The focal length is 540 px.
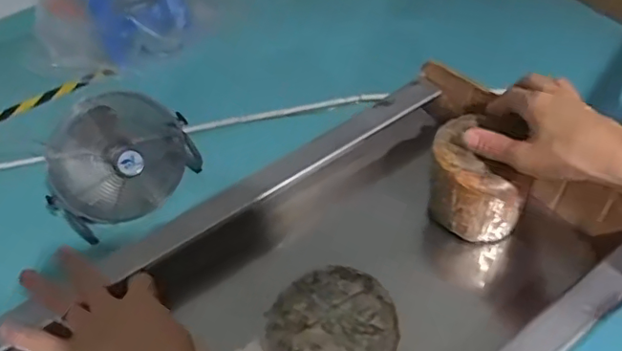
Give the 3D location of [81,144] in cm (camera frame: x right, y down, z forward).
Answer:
(-66.7, -8.9, 161.8)

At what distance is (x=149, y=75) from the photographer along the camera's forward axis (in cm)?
245.1

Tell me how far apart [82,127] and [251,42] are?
1.136m

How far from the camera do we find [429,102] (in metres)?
0.616

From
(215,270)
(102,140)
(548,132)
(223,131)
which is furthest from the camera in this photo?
(223,131)

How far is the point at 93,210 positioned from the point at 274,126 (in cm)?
69.6

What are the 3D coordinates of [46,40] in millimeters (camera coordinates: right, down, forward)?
(-1128, -575, 2376)

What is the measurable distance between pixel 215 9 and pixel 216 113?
1.649 ft

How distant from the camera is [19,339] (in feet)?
1.331

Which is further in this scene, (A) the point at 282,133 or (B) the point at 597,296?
(A) the point at 282,133

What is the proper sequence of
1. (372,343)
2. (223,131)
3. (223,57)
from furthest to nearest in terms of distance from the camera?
1. (223,57)
2. (223,131)
3. (372,343)

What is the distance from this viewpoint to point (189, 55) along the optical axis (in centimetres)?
245.5

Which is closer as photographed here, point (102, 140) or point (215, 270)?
point (215, 270)

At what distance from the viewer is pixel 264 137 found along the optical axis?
2.050 metres

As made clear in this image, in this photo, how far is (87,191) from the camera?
1678 millimetres

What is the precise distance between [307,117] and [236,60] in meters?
0.672

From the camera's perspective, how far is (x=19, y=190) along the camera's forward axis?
2.120 metres

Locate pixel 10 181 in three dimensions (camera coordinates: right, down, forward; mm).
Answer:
(-1130, 22, 2107)

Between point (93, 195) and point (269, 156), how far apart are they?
640 millimetres

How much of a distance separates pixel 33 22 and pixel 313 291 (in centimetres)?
236.6

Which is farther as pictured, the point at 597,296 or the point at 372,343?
the point at 597,296

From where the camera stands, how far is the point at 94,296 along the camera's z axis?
43.7cm

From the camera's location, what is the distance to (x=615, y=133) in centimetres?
40.1
